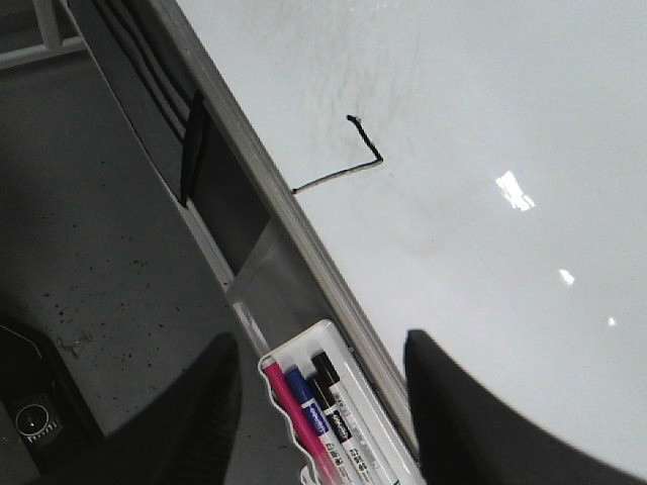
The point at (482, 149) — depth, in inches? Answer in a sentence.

The point at (482, 149) sits 11.7 inches from the camera.

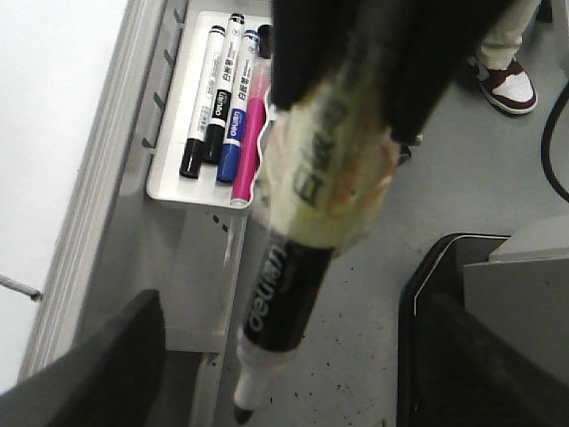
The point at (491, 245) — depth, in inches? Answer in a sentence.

The point at (491, 245) sits 35.4 inches from the camera.

